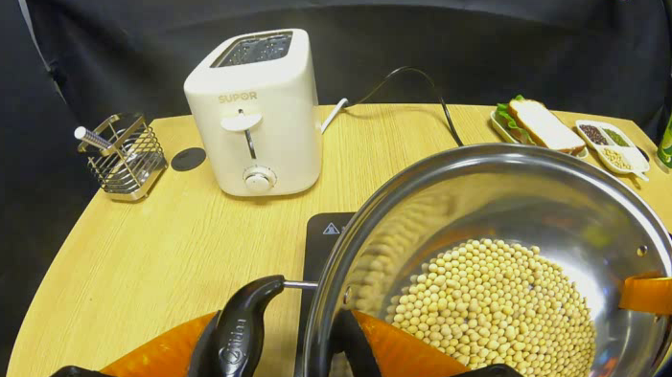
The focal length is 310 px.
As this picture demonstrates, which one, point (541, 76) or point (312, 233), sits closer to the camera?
point (312, 233)

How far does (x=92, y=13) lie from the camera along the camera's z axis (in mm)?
332

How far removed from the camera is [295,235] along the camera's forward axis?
290mm

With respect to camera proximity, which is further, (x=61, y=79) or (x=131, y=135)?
(x=61, y=79)

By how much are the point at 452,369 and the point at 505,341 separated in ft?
0.342

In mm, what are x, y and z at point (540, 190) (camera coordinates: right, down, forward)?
(156, 3, 195)

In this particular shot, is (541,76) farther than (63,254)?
Yes

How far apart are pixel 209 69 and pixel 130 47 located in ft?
1.128

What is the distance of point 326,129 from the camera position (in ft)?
1.454

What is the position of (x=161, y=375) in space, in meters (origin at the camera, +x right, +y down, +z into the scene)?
(-0.053, 0.069, 0.068)

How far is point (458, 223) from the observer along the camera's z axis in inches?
8.06

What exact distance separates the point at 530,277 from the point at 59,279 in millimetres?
444

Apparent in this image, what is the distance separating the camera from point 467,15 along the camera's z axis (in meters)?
0.436

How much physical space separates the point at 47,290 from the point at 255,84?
33.7 centimetres

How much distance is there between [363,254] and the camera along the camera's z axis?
0.490 feet

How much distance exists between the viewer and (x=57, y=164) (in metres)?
0.423

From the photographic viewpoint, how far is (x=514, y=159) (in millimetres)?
188

